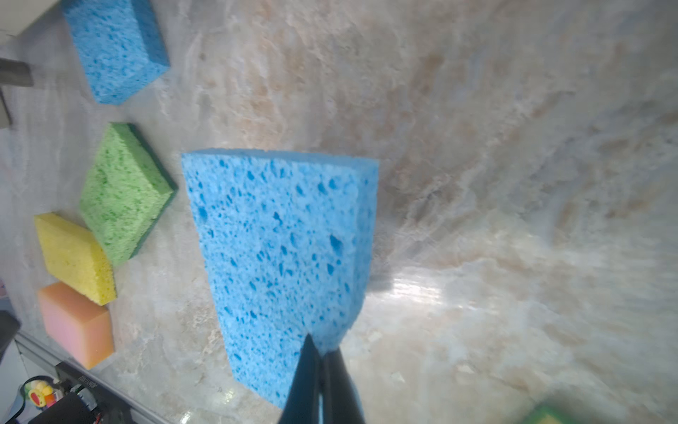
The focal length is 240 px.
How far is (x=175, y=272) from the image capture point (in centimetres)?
23.0

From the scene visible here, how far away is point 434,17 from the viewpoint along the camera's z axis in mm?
109

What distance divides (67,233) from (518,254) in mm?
413

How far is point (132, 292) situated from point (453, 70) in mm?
355

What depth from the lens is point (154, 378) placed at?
301mm

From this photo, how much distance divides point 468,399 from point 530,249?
0.095m

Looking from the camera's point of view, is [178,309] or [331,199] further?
[178,309]

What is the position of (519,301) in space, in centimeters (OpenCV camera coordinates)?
(10.1, 4.3, 12.1)

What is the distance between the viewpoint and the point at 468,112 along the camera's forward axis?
0.112m

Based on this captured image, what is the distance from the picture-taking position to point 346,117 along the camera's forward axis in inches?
5.29

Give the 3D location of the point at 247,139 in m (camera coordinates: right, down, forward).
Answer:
(-0.051, -0.047, 0.164)

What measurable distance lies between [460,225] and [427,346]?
75mm

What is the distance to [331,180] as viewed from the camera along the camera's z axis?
0.066 metres

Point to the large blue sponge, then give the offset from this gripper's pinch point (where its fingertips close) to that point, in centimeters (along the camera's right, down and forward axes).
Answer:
[274, 239], offset (-1.5, -4.2, -1.2)

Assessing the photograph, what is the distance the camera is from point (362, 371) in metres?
0.170

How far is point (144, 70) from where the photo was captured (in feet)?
0.554

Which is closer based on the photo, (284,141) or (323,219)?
(323,219)

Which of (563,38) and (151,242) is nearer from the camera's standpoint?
(563,38)
